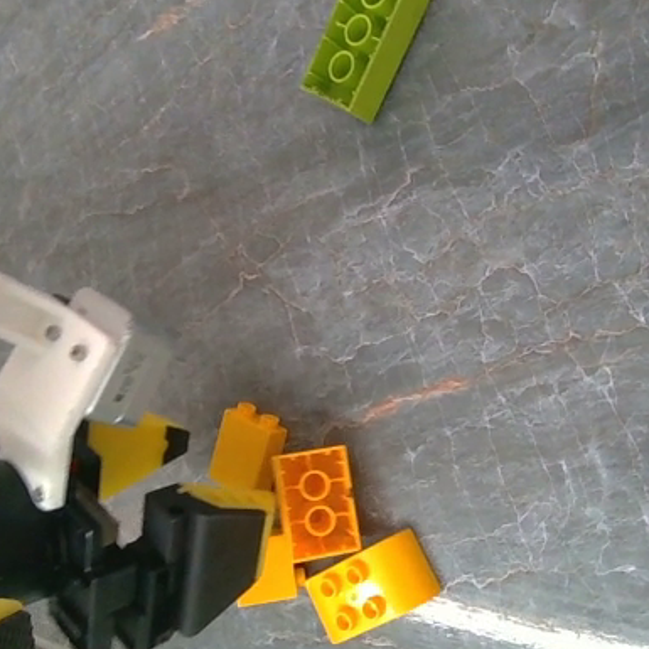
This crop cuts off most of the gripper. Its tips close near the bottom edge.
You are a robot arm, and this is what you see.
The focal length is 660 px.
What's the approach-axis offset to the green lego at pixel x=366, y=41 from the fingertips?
24.8 cm

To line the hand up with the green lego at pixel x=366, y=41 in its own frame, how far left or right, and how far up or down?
right by 0.6 cm and up by 8.1 cm

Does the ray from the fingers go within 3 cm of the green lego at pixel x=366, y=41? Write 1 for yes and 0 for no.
0

